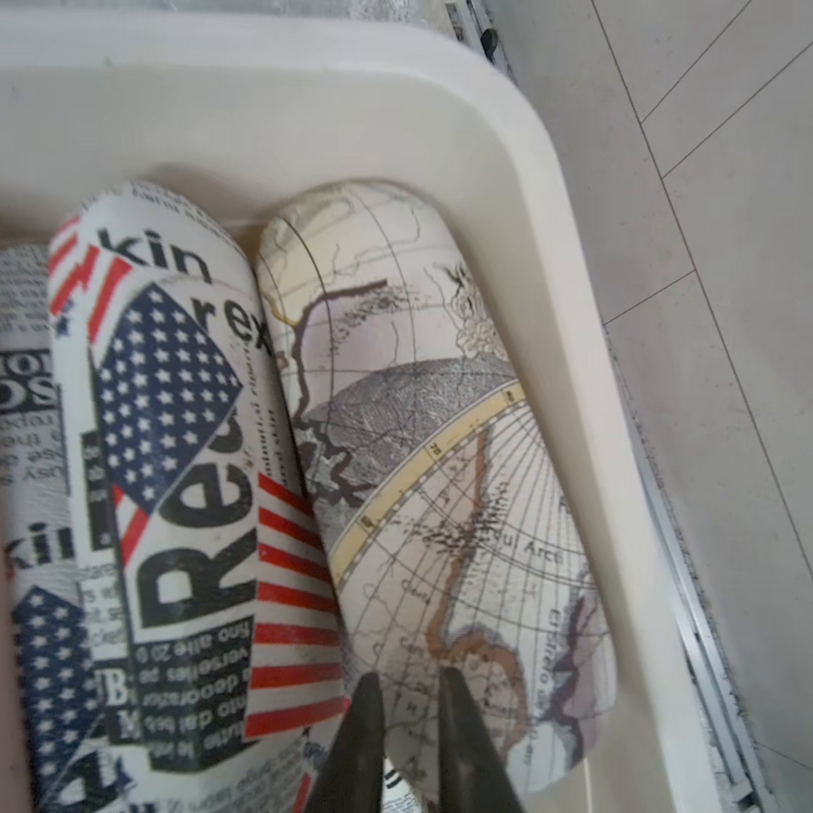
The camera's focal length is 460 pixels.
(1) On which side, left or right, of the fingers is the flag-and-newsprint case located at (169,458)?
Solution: Left.
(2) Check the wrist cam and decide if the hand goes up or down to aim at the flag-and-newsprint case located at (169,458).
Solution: Up.
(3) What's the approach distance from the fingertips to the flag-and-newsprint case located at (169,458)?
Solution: 1.6 cm.
